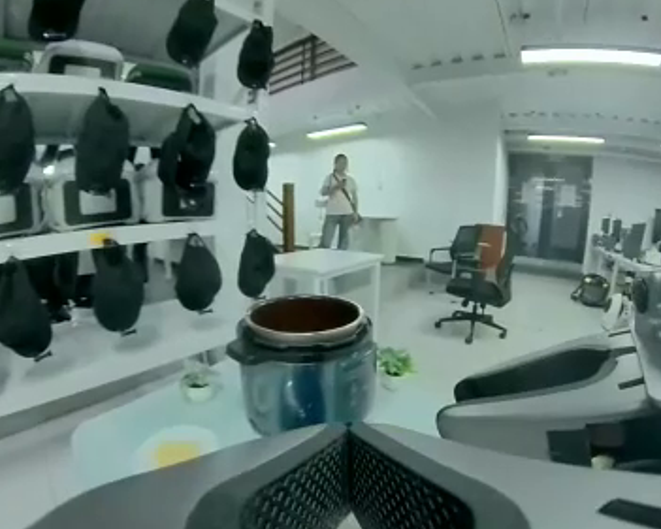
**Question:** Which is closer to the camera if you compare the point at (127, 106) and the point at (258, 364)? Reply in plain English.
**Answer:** The point at (258, 364) is nearer.

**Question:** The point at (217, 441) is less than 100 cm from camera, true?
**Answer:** yes

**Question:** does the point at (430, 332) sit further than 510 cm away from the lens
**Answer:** no

